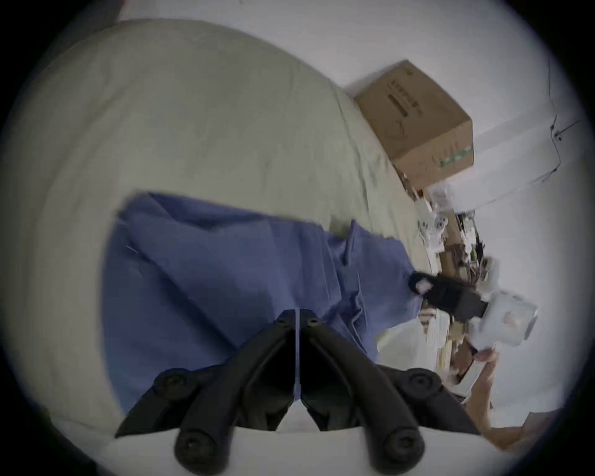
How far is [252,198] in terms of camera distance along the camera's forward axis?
16.2 cm

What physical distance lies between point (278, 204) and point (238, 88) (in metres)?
0.212

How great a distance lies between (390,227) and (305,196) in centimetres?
25.5

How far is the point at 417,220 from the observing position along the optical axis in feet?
2.142

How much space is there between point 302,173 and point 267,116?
0.105 meters

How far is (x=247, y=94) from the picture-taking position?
0.205 meters

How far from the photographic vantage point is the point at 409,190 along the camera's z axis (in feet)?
2.443

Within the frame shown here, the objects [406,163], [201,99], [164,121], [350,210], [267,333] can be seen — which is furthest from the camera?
[406,163]

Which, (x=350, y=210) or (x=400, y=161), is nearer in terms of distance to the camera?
(x=350, y=210)

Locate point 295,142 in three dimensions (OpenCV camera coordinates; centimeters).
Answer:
(-0.3, -14.1, 23.2)

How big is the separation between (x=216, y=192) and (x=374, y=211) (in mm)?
287

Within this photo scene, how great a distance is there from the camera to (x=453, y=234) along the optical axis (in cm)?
130.2

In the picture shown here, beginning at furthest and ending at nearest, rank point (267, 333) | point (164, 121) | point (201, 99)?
point (201, 99) > point (164, 121) > point (267, 333)

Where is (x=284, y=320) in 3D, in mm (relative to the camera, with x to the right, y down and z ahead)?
(-8, 46, 91)

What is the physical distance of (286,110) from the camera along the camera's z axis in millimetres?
251

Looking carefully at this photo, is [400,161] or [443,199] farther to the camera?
[443,199]

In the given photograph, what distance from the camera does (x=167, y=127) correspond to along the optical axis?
0.392 feet

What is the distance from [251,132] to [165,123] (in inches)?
4.05

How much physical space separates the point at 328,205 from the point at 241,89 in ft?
0.760

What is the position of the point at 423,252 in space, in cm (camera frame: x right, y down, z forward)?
(48.9, 5.1, 57.1)

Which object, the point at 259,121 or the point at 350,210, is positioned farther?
the point at 350,210

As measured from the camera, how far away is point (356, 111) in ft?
2.121

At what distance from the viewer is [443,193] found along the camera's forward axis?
108.7 centimetres
